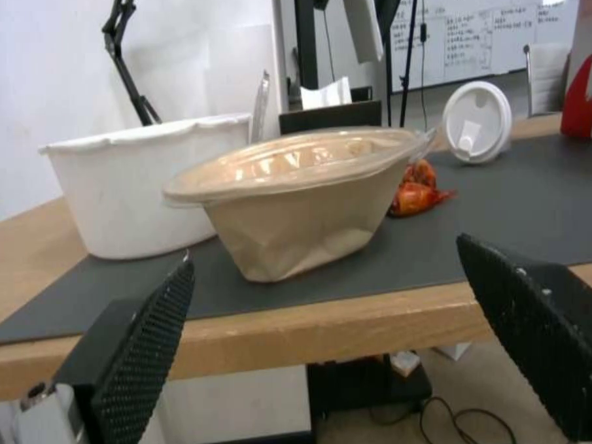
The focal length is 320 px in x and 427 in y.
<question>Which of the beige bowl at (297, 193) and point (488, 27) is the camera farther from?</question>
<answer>Point (488, 27) lies farther out.</answer>
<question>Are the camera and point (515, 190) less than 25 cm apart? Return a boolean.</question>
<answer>False</answer>
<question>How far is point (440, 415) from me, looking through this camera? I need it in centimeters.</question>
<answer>110.5 cm.</answer>
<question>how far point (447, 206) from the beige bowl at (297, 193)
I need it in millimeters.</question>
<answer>Looks like 202 mm.</answer>
